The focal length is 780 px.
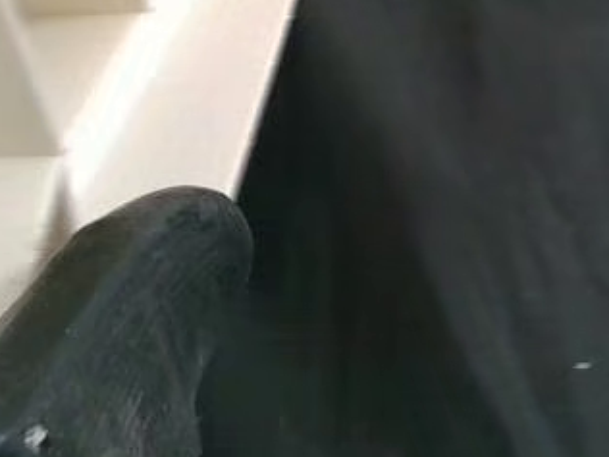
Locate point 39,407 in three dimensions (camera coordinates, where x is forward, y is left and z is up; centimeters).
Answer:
(6.3, 2.0, -1.3)

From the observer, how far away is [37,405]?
0.063 metres

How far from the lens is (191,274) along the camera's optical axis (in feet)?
0.283

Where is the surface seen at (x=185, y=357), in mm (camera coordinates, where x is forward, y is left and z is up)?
(85, 12, -13)

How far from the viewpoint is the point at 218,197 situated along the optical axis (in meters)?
0.096

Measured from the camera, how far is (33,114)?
0.098 metres

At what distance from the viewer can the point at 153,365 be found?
3.03 inches

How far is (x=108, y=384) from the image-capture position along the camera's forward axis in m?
0.070

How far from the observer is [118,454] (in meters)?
0.071

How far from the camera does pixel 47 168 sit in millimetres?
102

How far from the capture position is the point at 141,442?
0.248 feet
